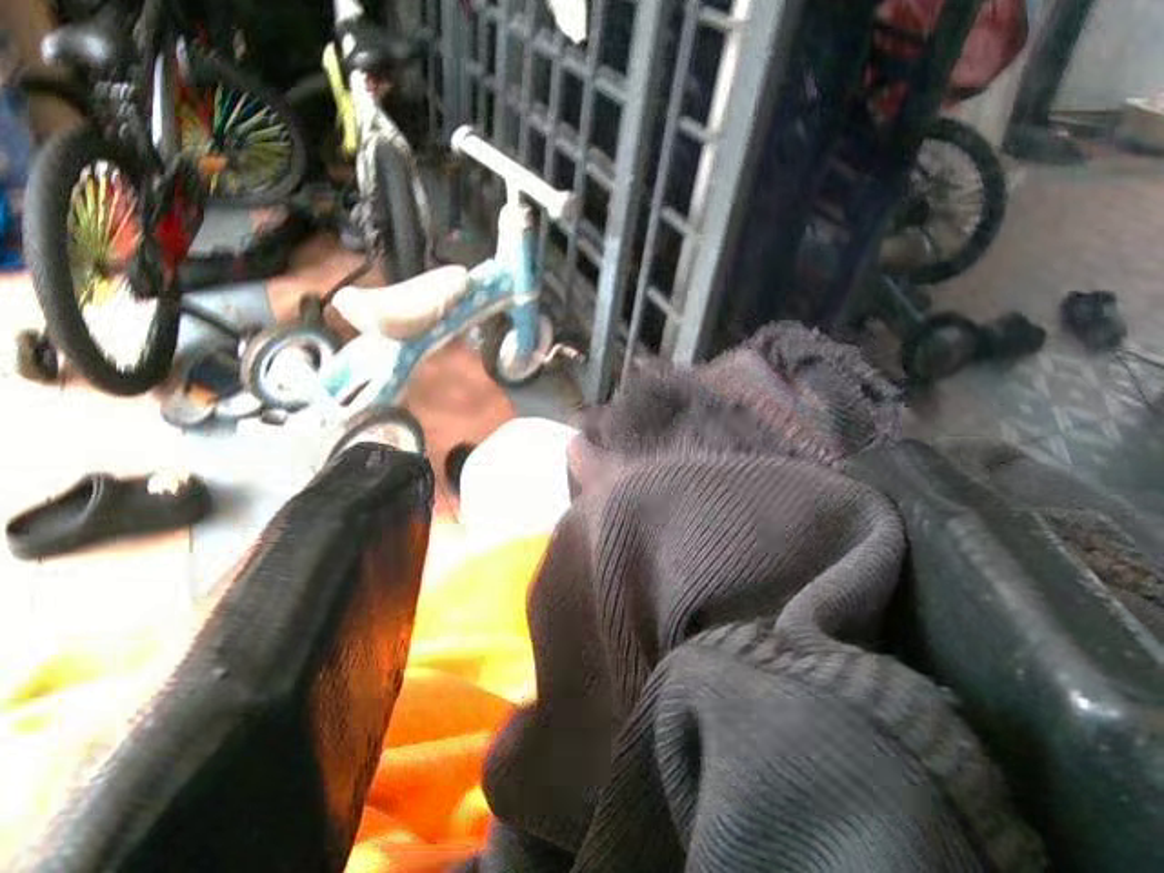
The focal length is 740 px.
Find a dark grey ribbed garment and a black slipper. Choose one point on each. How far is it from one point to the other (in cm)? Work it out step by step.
Dark grey ribbed garment: at (721, 722), depth ≈ 6.6 cm
Black slipper: at (102, 508), depth ≈ 102.6 cm
Offset across the image ≈ 68.7 cm
Depth offset = 102.6 − 6.6 = 96.0 cm
Straight-line distance = √(offset across the image² + depth offset²) = √(68.7² + 96.0²) = 118.0 cm
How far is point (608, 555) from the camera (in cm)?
9.7
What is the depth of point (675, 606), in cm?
8.8
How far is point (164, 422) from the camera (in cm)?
125.4
